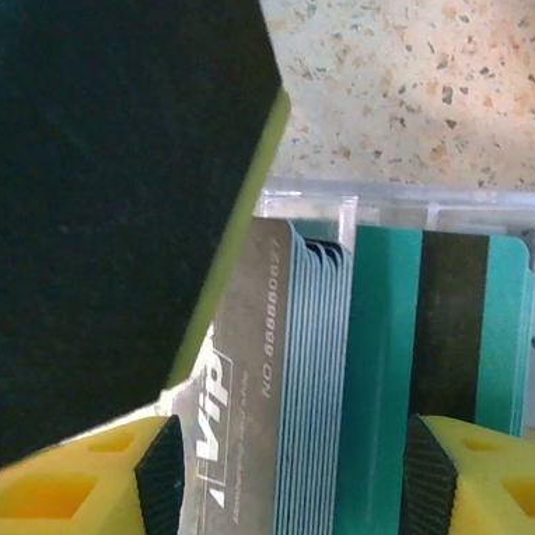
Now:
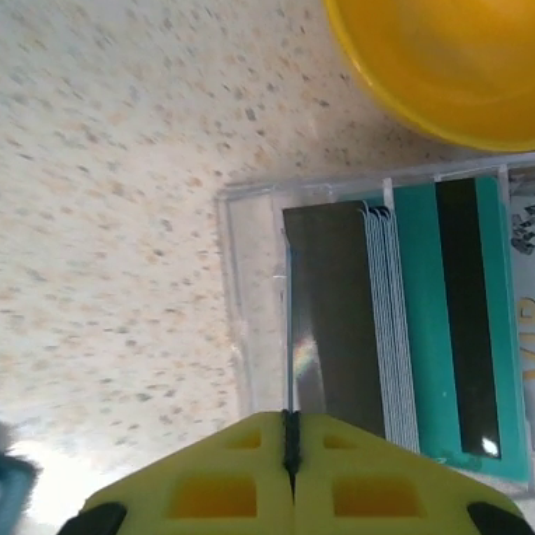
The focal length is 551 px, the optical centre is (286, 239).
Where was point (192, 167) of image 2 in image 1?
[348, 131]
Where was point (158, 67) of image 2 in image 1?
out of view
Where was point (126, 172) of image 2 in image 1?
hidden
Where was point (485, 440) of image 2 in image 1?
out of view
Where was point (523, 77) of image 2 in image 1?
out of view
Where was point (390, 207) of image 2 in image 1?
moved
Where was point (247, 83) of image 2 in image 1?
[459, 53]
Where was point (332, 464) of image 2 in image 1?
on the gripper
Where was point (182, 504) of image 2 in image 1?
on the gripper
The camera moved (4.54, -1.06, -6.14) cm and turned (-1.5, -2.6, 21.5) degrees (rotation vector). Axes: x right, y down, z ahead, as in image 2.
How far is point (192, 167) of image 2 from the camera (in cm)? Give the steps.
In image 1: (348, 131)
Lens distortion: small
Without the rotation = (348, 131) rotated by (1.5, 2.6, -21.5) degrees = (326, 96)
Shift in x = 326 − 192 = 134 px
Pixels from centre = 326 − 286 = 40 px
Depth = (focal length × move right − pixels from centre × move ahead) ÷ shift = (551 × 4.54 − 40 × (-6.14)) ÷ 134 = (2501.54 − (-245.6)) ÷ 134 = 2747.14 ÷ 134 = 20.5 cm
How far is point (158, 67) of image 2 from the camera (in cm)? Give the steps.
In image 1: out of view, so can't triangulate
Depth by eye ≈ 20.2 cm
